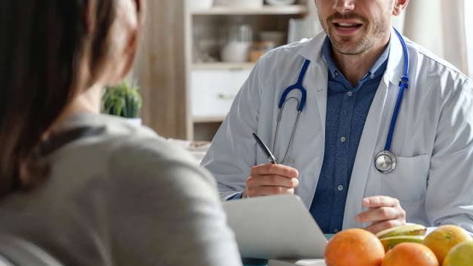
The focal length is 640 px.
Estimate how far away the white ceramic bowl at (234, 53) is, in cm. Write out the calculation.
Endpoints: (221, 51), (248, 51)
Actual size ≈ 17.2 cm
Size in pixels = 248 − 221 = 27 px
Depth = focal length × actual size ÷ size in pixels = 640 × 17.2 ÷ 27 = 407.7 cm
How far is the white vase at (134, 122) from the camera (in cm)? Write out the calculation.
Endpoints: (124, 120), (142, 120)
Actual size ≈ 7.3 cm
Size in pixels = 142 − 124 = 18 px
Depth = focal length × actual size ÷ size in pixels = 640 × 7.3 ÷ 18 = 259.6 cm
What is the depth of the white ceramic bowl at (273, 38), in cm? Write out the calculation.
Endpoints: (258, 35), (285, 36)
Actual size ≈ 17.5 cm
Size in pixels = √((285 − 258)² + (36 − 35)²) = 27 px
Depth = focal length × actual size ÷ size in pixels = 640 × 17.5 ÷ 27 = 414.8 cm
